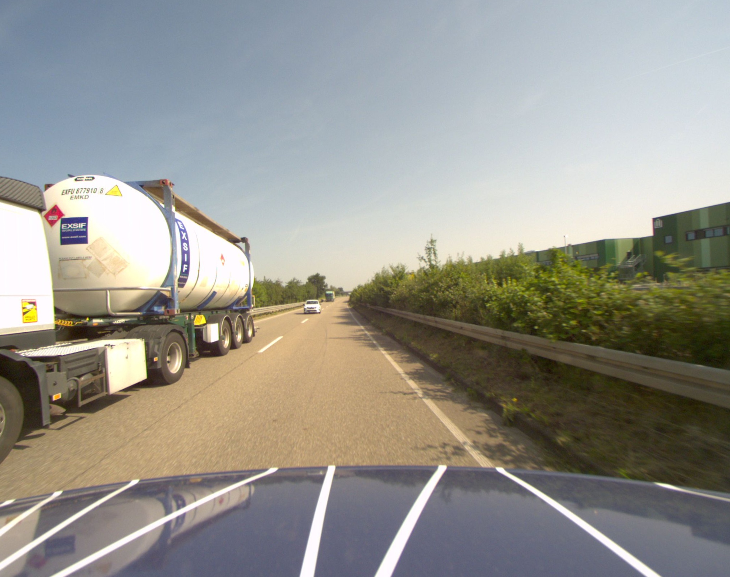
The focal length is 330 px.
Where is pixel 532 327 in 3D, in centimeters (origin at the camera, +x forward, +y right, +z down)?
(554, 264, 64)

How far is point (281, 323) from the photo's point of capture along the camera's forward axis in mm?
21979

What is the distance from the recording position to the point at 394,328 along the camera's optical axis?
46.6ft

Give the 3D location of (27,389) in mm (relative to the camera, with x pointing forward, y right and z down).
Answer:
(3223, -3755, 1116)

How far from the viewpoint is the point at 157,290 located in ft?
19.0

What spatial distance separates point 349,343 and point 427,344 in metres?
3.16

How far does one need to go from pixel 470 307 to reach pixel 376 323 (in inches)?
362

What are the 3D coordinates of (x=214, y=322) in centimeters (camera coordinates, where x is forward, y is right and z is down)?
(885, -432, 96)

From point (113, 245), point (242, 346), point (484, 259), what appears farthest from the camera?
point (484, 259)

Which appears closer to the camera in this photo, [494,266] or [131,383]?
[131,383]

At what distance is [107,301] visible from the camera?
539 cm

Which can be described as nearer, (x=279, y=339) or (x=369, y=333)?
(x=279, y=339)

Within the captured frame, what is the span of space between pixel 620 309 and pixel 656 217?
81947mm

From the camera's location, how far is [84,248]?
5232 mm

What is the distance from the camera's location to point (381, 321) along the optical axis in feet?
60.2

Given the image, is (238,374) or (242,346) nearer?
(238,374)

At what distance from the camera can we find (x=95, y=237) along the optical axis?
5291 millimetres

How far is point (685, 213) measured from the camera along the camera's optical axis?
2510 inches

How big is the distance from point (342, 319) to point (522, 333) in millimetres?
20045

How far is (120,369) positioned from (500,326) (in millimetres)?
6179

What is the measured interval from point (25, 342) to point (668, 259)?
8579cm

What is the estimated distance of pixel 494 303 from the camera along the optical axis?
7.45 meters

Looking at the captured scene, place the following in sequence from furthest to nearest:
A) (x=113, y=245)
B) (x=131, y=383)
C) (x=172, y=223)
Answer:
1. (x=172, y=223)
2. (x=113, y=245)
3. (x=131, y=383)
